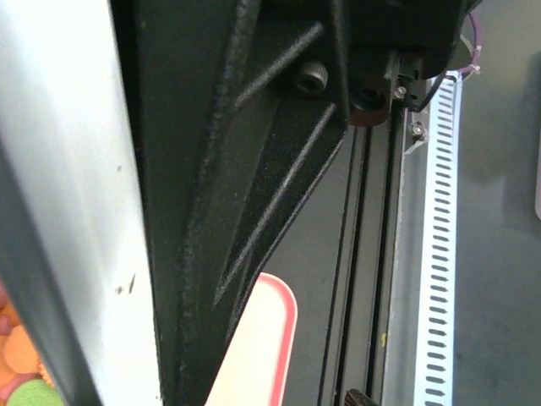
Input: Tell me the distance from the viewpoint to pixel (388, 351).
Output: 35.7 cm.
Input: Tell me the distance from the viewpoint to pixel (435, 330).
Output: 37.2 cm.
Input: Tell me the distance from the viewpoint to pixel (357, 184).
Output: 41.1 cm.
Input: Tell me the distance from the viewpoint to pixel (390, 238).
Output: 39.5 cm.
